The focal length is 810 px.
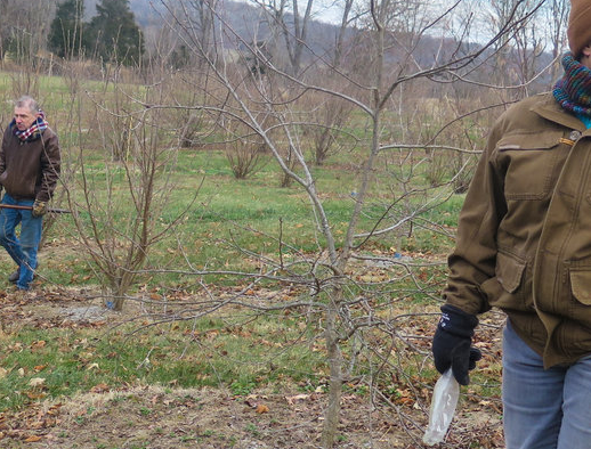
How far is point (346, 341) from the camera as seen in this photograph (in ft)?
13.5

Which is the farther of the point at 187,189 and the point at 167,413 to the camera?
the point at 187,189

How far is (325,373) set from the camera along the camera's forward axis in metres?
6.07

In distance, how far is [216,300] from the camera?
4170 mm

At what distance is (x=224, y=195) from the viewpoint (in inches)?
647

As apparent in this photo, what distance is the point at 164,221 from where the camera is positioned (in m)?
9.68

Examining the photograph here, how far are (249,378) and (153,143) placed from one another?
2.31m

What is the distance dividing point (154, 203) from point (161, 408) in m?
2.81

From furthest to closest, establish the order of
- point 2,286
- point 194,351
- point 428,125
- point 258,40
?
point 428,125
point 2,286
point 194,351
point 258,40

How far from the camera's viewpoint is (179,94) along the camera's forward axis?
8457 mm

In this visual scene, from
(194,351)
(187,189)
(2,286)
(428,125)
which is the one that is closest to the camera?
(194,351)

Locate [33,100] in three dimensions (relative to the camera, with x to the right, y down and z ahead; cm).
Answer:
(-266, -126, 825)

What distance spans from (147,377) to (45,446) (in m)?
1.27

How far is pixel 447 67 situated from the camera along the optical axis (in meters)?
3.63

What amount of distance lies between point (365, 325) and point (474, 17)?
4.76 ft

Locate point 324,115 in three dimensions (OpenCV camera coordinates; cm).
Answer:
(48, -186, 1434)

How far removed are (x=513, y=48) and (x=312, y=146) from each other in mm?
9557

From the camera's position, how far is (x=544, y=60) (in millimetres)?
8870

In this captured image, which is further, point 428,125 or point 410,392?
point 428,125

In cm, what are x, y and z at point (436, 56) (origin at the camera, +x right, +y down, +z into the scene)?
(63, -75, 383)

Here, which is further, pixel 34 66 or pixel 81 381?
pixel 34 66

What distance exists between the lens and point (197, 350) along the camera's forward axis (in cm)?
654

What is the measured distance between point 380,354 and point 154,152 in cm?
361
